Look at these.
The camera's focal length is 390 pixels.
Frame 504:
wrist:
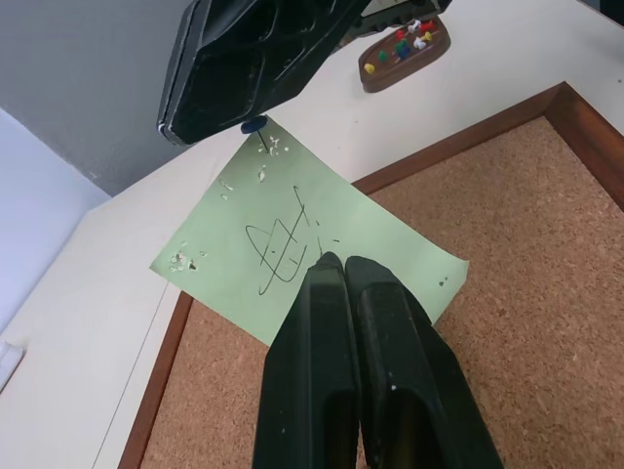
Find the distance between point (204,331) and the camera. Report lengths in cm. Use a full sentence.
Seen from the camera, point (204,331) lies at a depth of 25.7 centimeters.
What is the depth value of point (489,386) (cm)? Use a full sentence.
The depth of point (489,386) is 13.7 centimeters.
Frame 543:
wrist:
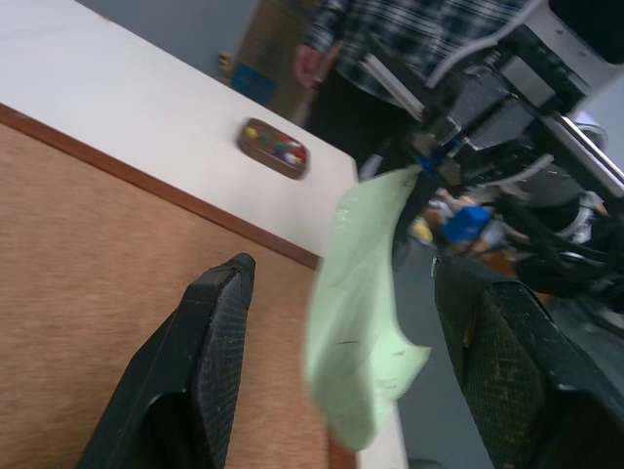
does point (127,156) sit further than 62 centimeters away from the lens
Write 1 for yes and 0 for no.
0
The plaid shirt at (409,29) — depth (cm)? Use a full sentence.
The distance between the lens and the plaid shirt at (409,29) is 85.2 centimeters.
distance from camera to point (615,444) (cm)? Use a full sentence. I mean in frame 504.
The camera sees point (615,444) at a depth of 10.9 centimeters.
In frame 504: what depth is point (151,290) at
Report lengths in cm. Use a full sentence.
From the lens, point (151,290) is about 37.0 centimeters away.
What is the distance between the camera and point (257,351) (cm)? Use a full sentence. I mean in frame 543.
By my estimate, point (257,351) is 21.3 centimeters from the camera.
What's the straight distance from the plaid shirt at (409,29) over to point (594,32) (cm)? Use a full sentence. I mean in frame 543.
The estimated distance from point (594,32) to the plaid shirt at (409,29) is 81.7 centimeters.
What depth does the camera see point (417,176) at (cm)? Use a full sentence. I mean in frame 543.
The camera is separated from point (417,176) by 16.0 centimeters.
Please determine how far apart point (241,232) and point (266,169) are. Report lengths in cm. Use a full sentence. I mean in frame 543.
Going straight from point (241,232) to point (266,169) covers 15.9 centimeters.
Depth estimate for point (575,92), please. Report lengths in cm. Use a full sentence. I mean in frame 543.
Measured from the camera, point (575,92) is 14.5 centimeters away.
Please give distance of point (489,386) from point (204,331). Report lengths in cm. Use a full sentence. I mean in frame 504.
The real-world distance between point (489,386) and point (204,331) is approximately 18.1 centimeters.
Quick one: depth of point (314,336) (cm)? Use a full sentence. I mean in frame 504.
The camera's distance to point (314,336) comes out to 6.4 centimeters.
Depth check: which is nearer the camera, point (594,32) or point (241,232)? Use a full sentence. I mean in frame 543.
Measured from the camera, the closer of point (594,32) and point (241,232) is point (594,32).
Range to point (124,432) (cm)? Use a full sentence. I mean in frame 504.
The depth of point (124,432) is 25.8 centimeters.
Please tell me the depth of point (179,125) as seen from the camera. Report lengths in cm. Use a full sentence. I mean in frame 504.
By my estimate, point (179,125) is 7.8 centimeters from the camera.
